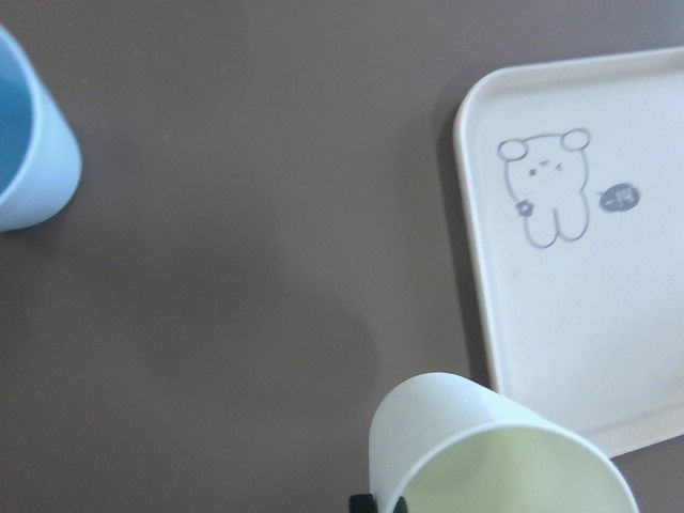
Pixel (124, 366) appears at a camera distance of 23.9cm.
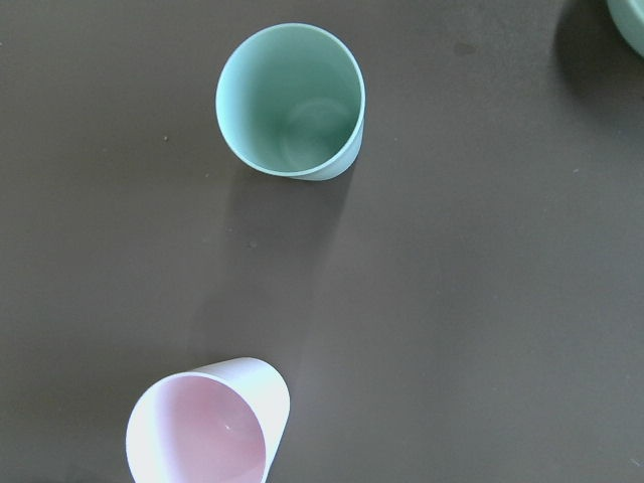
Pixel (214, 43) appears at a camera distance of 32.8cm.
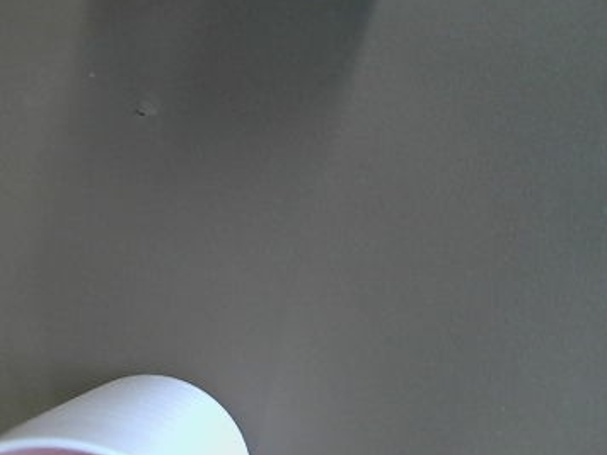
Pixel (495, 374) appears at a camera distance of 22.2cm.
